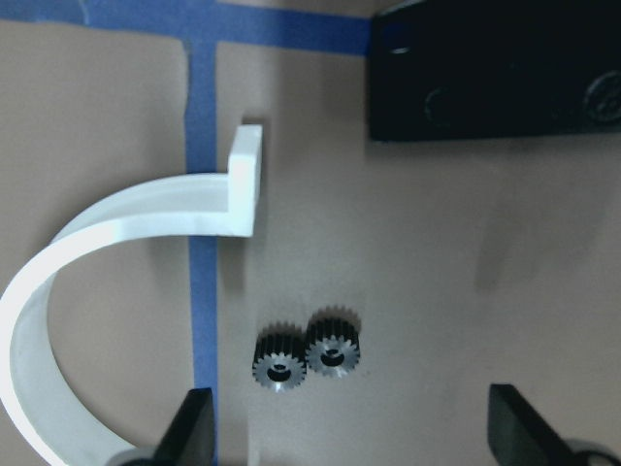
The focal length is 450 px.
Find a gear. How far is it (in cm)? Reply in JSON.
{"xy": [333, 347], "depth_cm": 17.3}
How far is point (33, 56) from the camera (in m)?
0.129
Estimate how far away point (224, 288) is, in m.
0.169
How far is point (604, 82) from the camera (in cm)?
12.2
